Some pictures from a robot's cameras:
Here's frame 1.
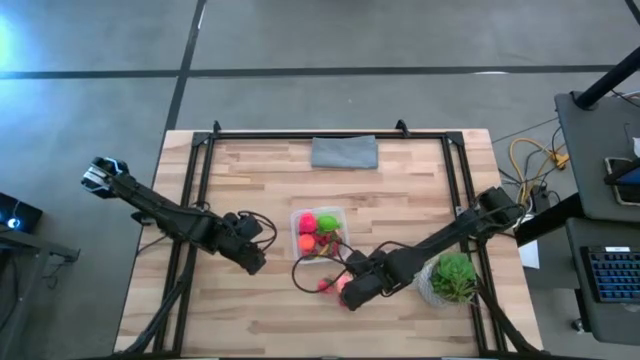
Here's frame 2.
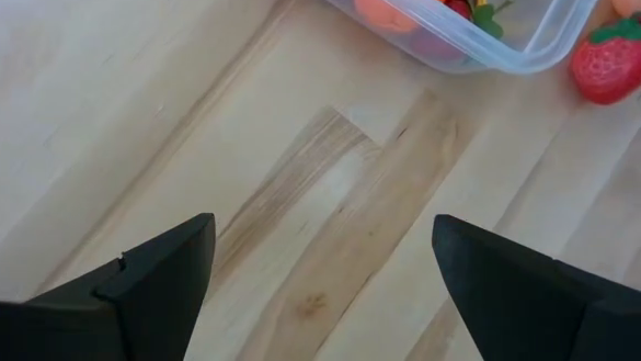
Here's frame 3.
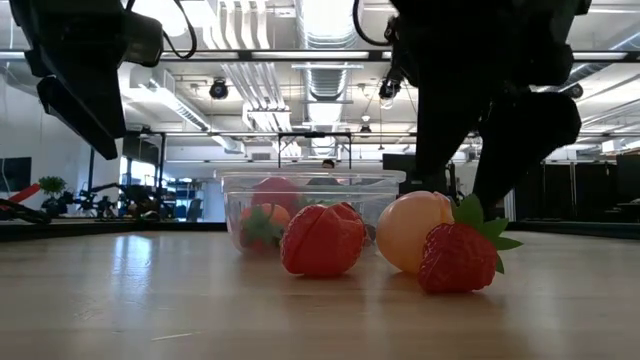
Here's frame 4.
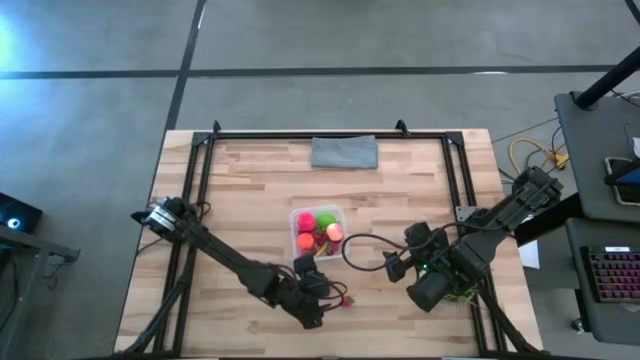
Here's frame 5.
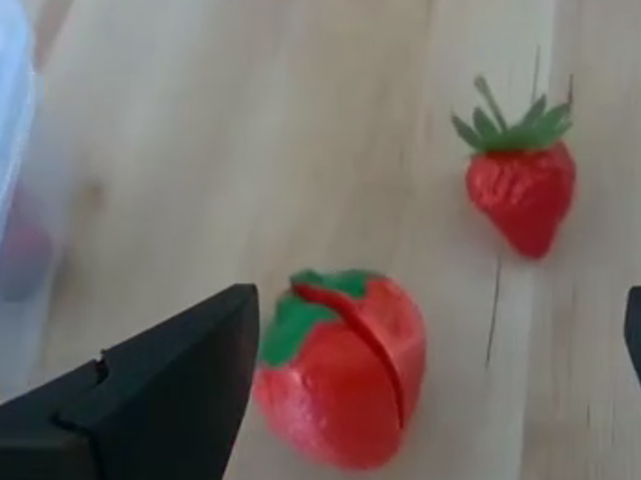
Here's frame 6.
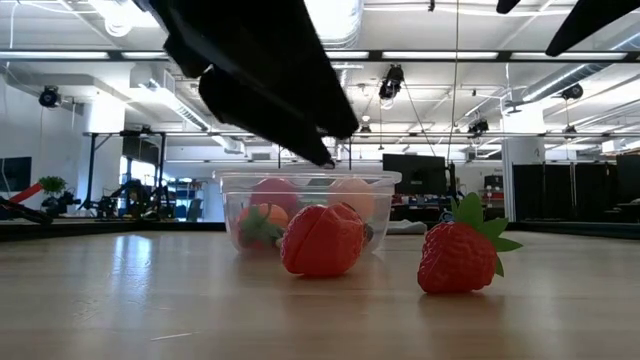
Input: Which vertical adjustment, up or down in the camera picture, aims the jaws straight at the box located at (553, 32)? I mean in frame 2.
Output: up
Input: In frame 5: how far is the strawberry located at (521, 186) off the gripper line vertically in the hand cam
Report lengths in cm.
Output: up by 0.5 cm
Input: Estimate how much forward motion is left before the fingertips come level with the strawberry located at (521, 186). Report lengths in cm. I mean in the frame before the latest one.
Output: ~5.9 cm
